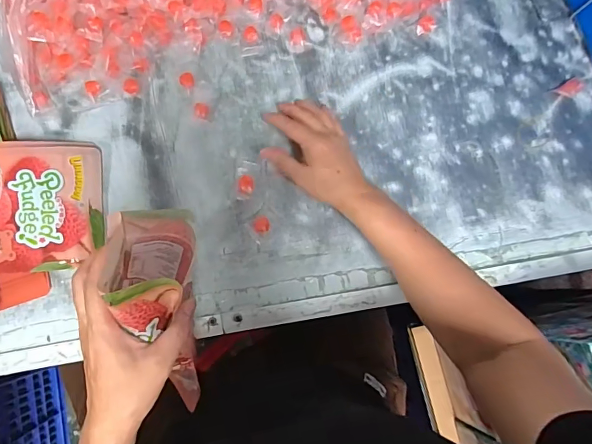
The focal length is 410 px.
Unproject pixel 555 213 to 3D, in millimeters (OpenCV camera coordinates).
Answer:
(339, -14, 609)

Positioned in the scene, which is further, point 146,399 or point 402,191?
point 402,191

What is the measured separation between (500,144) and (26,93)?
64.4 cm

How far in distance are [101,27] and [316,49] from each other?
30.5 cm

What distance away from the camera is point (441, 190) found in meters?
0.589

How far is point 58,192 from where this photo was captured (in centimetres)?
48.2

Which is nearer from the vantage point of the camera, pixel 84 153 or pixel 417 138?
pixel 84 153

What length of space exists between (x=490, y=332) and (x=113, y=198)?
0.451 metres

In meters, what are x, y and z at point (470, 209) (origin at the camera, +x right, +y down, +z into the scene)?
(0.226, -0.019, 0.593)

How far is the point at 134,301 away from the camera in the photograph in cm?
30.6

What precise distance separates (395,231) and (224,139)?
251 millimetres

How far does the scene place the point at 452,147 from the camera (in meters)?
0.606

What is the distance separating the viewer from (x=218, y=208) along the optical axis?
536 millimetres

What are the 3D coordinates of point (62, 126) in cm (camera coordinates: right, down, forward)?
(-32.1, -13.2, 52.3)

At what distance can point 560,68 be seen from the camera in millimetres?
657

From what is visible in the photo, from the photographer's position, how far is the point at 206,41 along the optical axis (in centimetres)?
57.1

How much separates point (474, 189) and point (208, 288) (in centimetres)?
38.0

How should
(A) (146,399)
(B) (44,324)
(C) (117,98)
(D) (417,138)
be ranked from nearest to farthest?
1. (A) (146,399)
2. (B) (44,324)
3. (C) (117,98)
4. (D) (417,138)

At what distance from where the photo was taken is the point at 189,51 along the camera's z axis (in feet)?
1.854

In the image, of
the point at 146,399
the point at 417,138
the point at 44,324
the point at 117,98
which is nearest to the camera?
the point at 146,399

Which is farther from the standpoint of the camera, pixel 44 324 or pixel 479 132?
pixel 479 132

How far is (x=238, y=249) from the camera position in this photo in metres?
0.529

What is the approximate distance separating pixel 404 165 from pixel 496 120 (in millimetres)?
150
